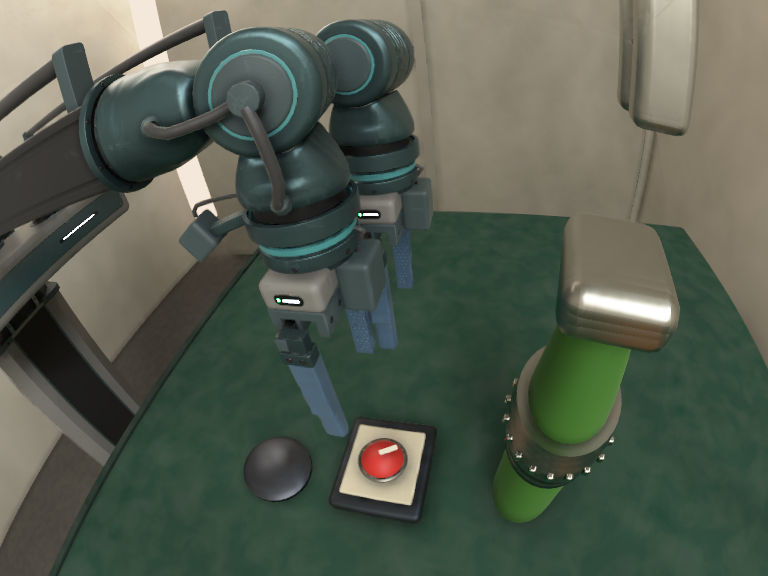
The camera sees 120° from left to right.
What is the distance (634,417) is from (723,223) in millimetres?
990

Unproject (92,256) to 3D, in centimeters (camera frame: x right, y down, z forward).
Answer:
(-161.0, -17.4, 157.1)

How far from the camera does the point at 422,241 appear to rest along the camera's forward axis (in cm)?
80.4

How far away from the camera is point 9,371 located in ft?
1.72

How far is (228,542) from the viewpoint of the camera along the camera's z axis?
0.34 meters

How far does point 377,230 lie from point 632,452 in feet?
1.40

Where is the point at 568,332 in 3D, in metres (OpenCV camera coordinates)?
(0.090, 0.022, 0.162)

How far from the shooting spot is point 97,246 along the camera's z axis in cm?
160.0

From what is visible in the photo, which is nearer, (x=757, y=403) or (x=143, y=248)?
(x=757, y=403)

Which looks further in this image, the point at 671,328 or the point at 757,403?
the point at 757,403

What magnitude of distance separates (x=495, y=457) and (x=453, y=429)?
0.223ft

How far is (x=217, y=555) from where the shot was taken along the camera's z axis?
0.33 m

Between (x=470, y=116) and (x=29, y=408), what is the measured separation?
8.529 ft

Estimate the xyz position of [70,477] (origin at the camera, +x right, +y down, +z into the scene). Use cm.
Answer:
(-149.4, 90.3, 112.1)

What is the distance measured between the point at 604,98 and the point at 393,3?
1029 millimetres

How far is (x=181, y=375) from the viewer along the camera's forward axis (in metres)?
0.57

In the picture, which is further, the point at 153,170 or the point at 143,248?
the point at 143,248

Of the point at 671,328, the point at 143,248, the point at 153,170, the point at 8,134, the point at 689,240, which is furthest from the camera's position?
the point at 143,248

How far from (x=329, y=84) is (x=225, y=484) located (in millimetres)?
479

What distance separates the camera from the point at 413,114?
158.9cm

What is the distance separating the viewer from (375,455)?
0.38 meters

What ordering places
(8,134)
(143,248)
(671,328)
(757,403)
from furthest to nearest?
(143,248)
(8,134)
(757,403)
(671,328)

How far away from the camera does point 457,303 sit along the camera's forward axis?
0.64m
